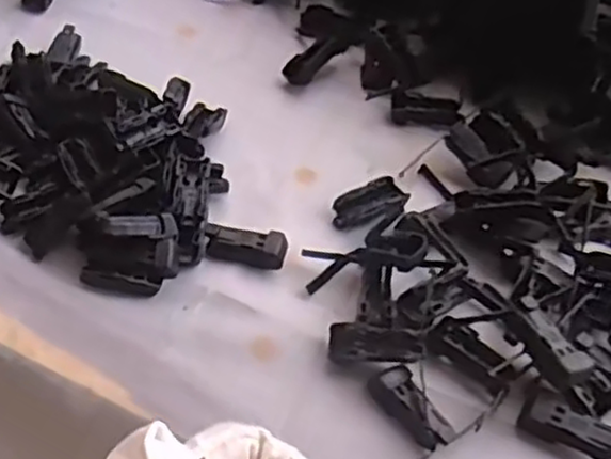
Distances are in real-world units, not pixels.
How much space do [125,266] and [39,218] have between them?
6.6 centimetres

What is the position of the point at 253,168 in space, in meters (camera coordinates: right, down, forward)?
(-0.036, -0.040, 0.505)

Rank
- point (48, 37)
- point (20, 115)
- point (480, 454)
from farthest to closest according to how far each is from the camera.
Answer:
1. point (48, 37)
2. point (20, 115)
3. point (480, 454)

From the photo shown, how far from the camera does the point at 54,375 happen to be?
0.385 meters

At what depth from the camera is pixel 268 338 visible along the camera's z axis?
425 millimetres

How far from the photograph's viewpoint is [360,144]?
20.96 inches

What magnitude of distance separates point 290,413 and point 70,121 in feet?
0.753

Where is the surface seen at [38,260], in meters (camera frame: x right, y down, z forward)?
(-0.159, 0.019, 0.433)

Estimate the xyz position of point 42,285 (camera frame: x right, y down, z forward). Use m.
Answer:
(-0.152, 0.032, 0.420)

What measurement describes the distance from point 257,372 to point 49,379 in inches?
4.42

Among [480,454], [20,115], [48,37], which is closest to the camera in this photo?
[480,454]

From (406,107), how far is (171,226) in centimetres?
20.4

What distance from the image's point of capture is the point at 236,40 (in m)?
0.586

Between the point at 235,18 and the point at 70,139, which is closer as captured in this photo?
the point at 70,139

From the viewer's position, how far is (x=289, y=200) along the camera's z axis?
492 millimetres

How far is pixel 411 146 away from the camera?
0.538 meters

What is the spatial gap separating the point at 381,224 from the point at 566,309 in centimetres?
11.0

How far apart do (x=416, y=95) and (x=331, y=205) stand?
12.1cm

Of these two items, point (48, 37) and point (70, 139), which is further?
point (48, 37)

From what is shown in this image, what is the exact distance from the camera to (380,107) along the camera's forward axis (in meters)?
0.554

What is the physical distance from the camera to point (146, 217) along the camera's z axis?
0.428m

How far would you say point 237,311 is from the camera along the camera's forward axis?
434 millimetres
